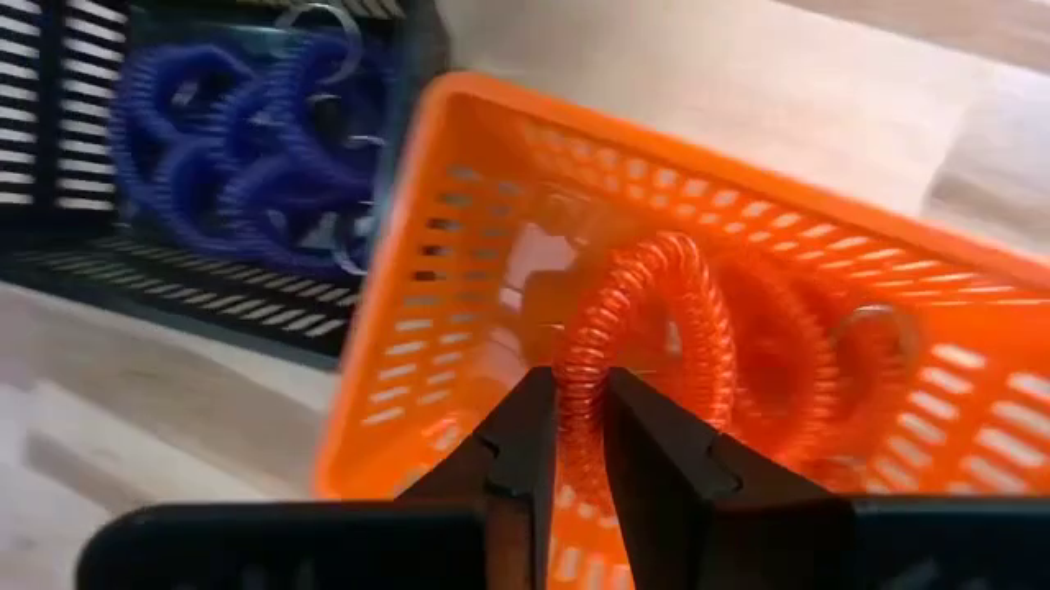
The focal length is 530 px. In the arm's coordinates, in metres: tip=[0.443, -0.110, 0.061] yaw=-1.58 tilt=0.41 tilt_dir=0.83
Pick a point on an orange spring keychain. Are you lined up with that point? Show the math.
Orange spring keychain: pixel (657, 328)
Going straight down, the gripper lands at: (581, 387)
Error right in the image ≈ 0.011 m
Error up in the image ≈ 0.006 m
Image right, in the arm's axes = (cos(yaw), sin(yaw)) = (cos(-1.58), sin(-1.58)) = (-0.009, -1.000)
Image up, in the arm's axes = (-sin(yaw), cos(yaw)) = (1.000, -0.009)
Move = error right × image right + error up × image up = 0.011 × (-0.009, -1.000) + 0.006 × (1.000, -0.009) = (0.006, -0.011) m
New position = tip + move = (0.443, -0.110) + (0.006, -0.011) = (0.449, -0.121) m
Distance to move = √(0.006² + (-0.011)²) = 0.013 m
Lined up (within 0.02 m)? 0.013 < 0.02, so yes
